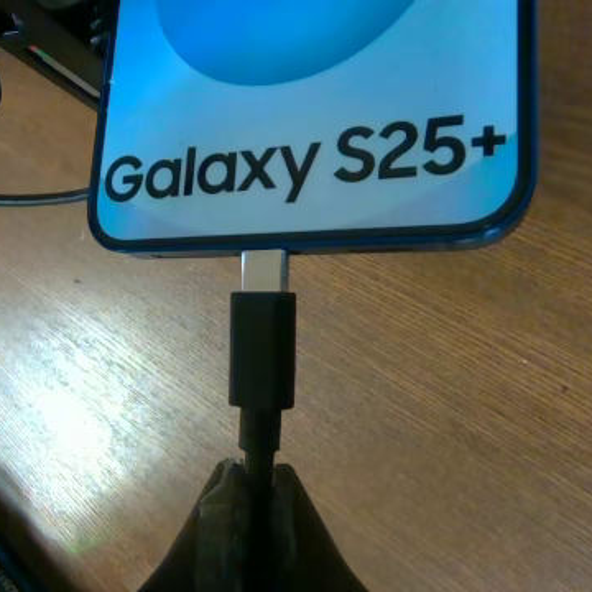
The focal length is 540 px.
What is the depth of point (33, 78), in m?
0.401
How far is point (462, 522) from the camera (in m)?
0.224
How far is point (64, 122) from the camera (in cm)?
37.7
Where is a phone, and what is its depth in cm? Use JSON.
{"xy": [318, 129], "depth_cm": 8.6}
